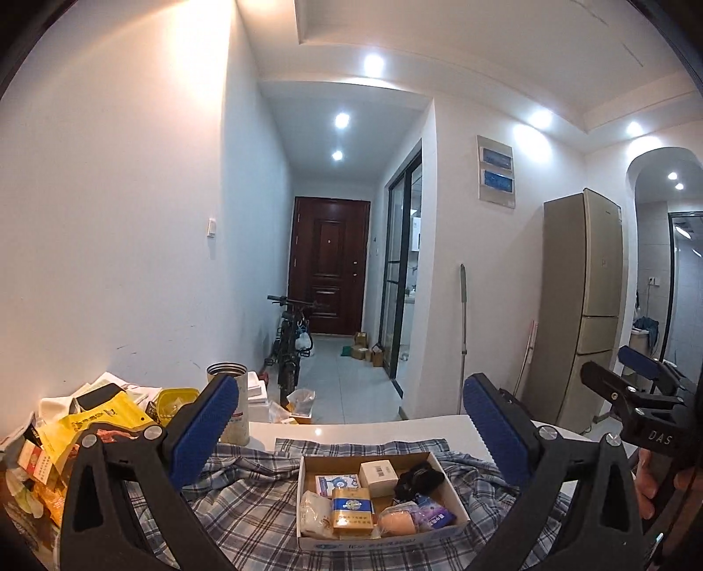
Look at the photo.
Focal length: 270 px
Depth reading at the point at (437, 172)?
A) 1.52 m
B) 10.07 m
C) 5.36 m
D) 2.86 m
A)
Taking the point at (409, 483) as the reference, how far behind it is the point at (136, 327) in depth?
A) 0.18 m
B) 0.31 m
B)
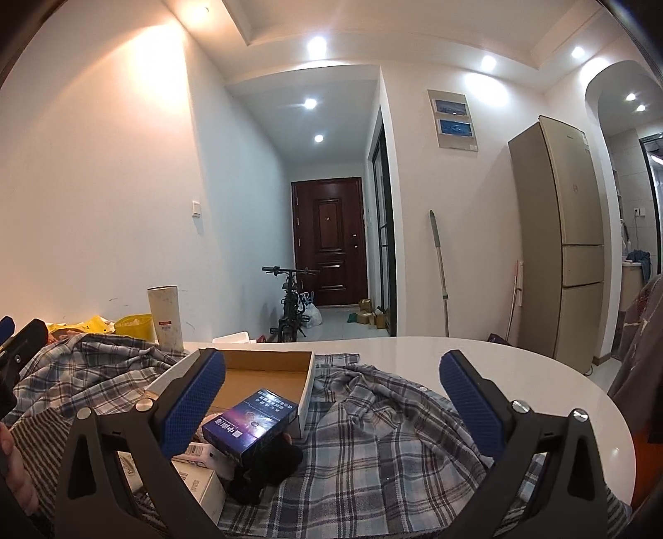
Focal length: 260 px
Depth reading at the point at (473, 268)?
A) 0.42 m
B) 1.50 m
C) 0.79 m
B)
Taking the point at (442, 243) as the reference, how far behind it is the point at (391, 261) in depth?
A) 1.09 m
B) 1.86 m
A)
